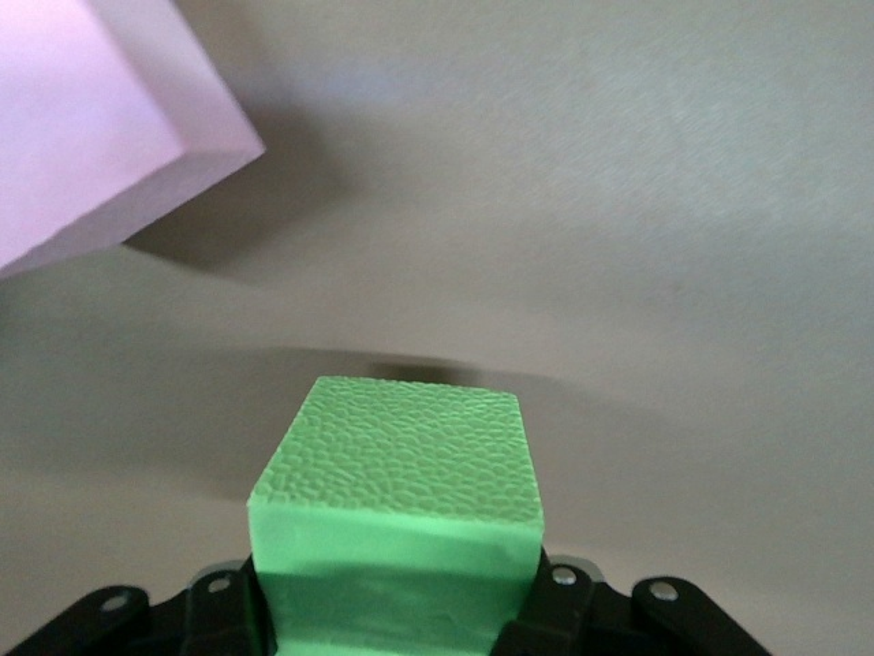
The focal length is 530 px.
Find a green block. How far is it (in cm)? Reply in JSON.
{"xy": [396, 511], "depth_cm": 10.8}
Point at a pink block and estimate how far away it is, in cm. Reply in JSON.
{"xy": [123, 122], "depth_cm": 10.6}
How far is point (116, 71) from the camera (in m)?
0.104
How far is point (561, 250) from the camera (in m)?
0.178
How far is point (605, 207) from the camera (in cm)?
17.4
